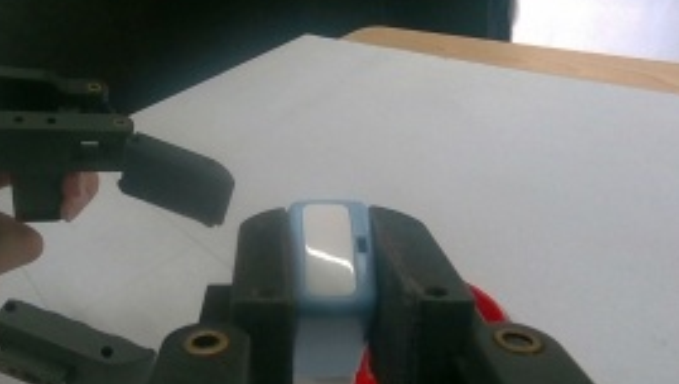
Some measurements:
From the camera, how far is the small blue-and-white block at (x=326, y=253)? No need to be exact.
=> It's about 9 cm away.
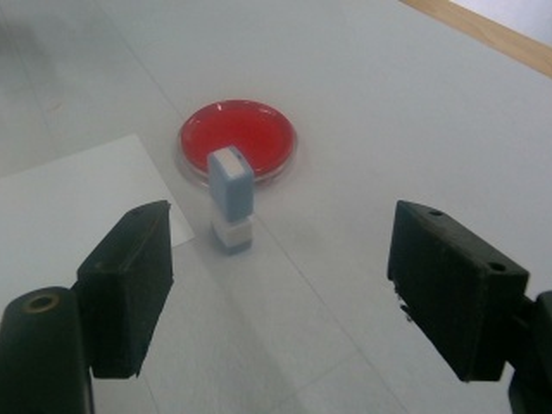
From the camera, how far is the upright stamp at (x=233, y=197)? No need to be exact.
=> It's about 17 cm away.
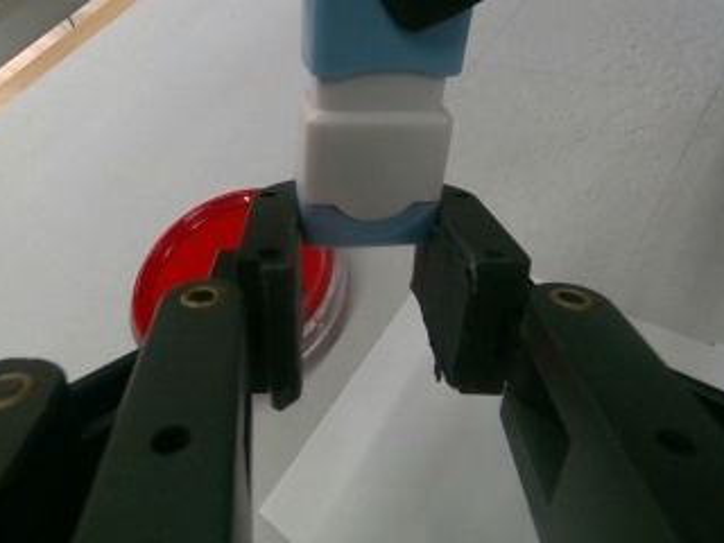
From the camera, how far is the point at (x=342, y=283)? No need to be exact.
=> It's about 17 cm away.
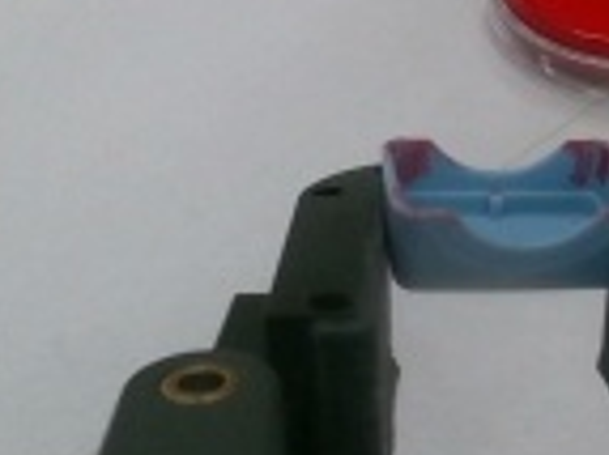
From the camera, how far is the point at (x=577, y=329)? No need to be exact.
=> It's about 19 cm away.
